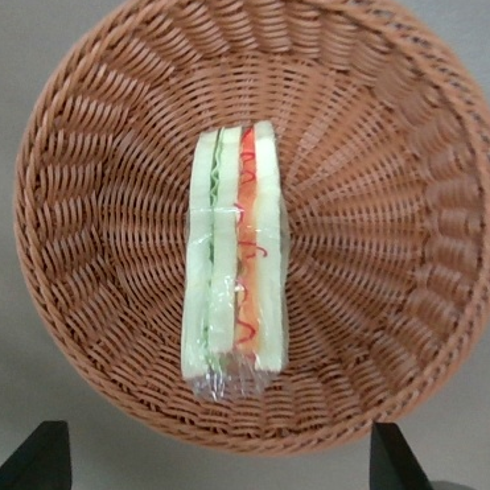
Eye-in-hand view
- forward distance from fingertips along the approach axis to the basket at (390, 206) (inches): 6.9
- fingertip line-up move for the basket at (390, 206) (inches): right by 3.7, up by 2.4
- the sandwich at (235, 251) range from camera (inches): 10.0
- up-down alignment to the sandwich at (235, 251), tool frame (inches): up by 1.7
